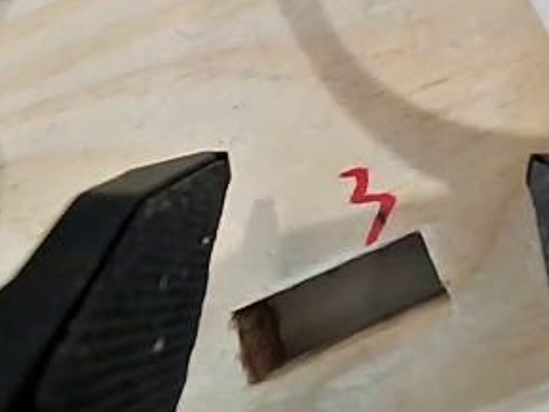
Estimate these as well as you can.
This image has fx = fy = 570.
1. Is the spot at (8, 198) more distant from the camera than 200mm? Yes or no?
No.
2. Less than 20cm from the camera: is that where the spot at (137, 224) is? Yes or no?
Yes.
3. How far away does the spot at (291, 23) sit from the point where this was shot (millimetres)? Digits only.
125
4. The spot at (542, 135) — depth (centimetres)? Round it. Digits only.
10
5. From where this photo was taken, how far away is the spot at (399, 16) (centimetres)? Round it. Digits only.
11
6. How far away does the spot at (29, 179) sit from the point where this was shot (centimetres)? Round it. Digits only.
15
